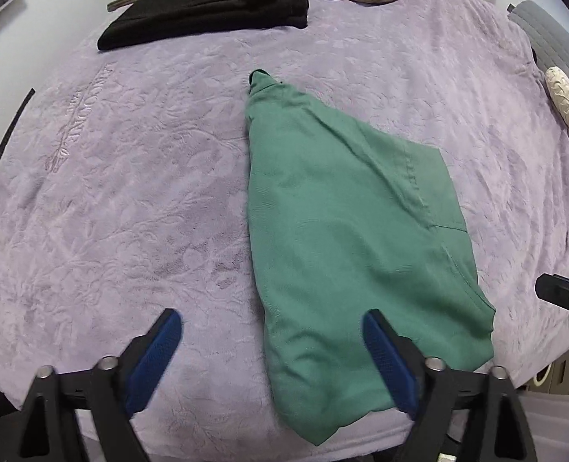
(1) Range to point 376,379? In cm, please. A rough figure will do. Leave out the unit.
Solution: 18
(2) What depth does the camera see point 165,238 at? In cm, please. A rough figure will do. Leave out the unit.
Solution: 25
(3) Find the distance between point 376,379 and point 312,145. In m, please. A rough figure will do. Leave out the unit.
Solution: 0.24
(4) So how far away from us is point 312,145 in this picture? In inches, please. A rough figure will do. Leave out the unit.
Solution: 10
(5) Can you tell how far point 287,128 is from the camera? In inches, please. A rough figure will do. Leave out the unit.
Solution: 10
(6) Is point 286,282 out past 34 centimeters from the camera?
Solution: no
